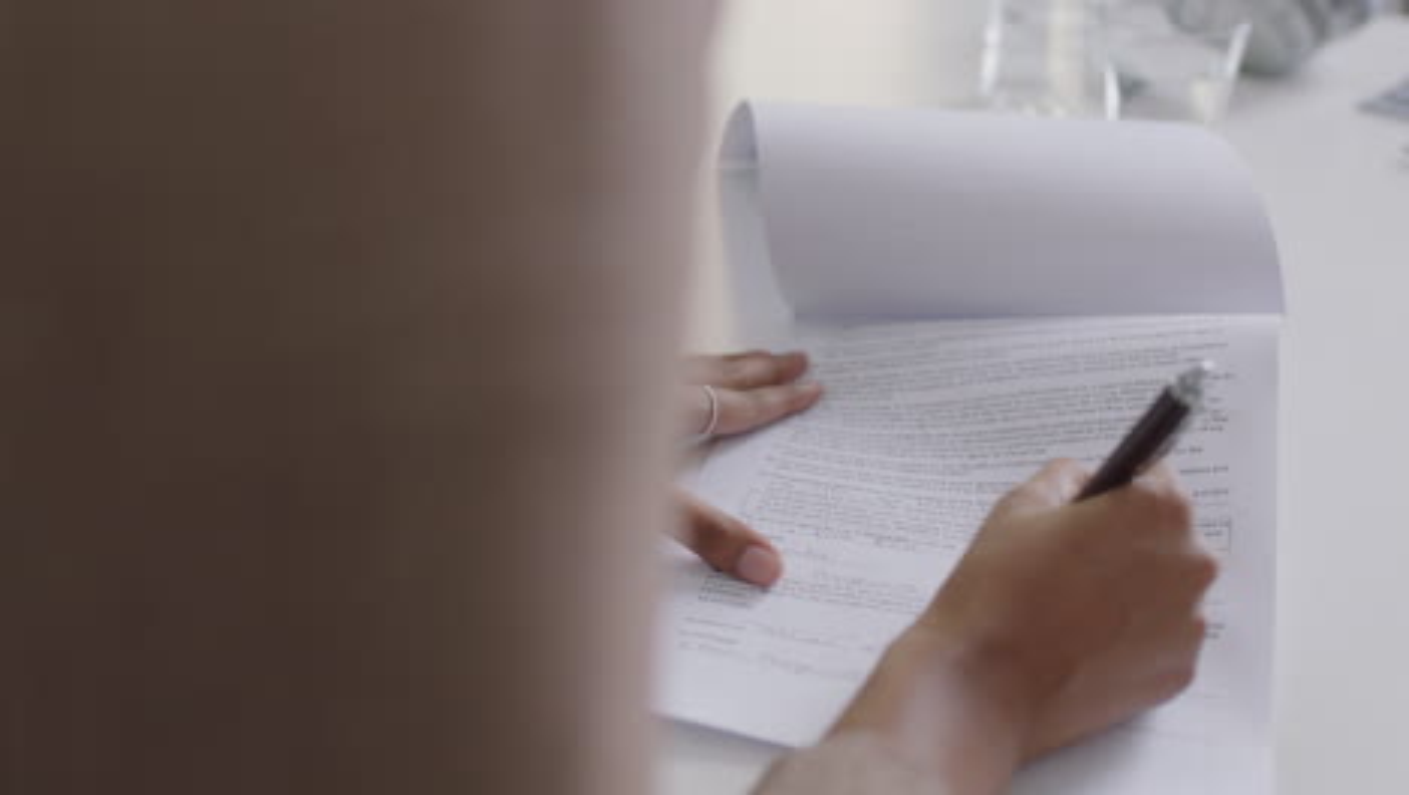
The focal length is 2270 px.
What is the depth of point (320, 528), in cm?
45.0
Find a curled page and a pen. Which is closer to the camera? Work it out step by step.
Curled page: at (1001, 215), depth ≈ 92.0 cm
Pen: at (1151, 432), depth ≈ 72.0 cm
Depths: 72.0 < 92.0
Closer: pen
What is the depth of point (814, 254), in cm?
91.9
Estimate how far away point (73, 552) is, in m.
0.453
